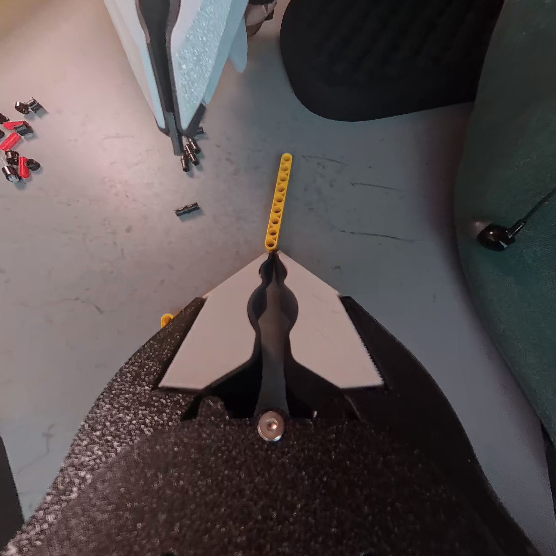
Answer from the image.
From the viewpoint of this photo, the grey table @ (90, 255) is 6.2 inches away.
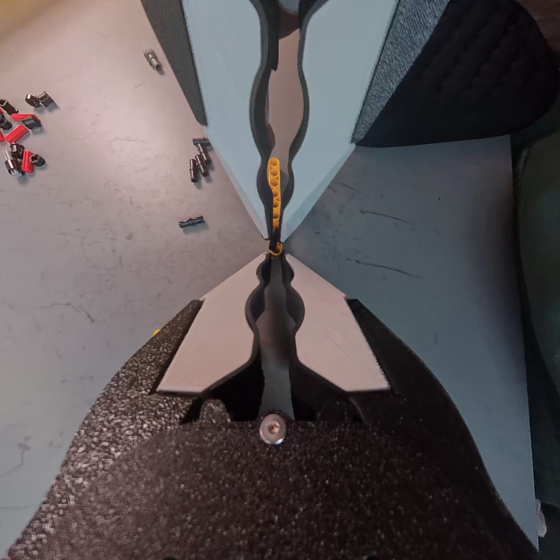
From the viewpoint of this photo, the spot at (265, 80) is 3.5 inches away.
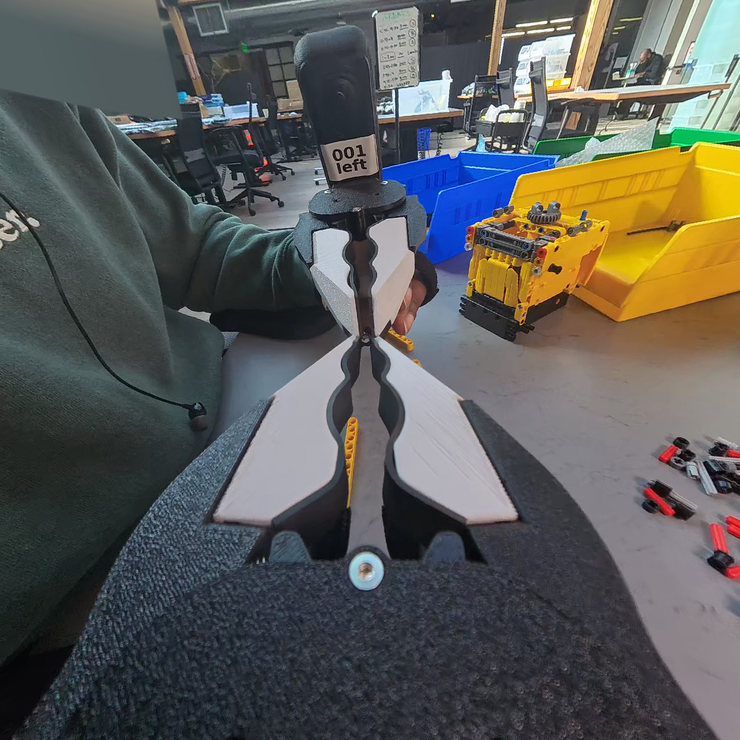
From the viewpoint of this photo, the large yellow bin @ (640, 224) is 18.9 inches away.
